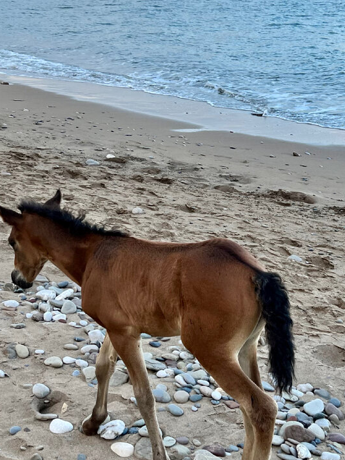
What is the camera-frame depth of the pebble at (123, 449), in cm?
377.5
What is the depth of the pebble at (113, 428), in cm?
391.0
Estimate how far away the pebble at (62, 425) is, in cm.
391.0
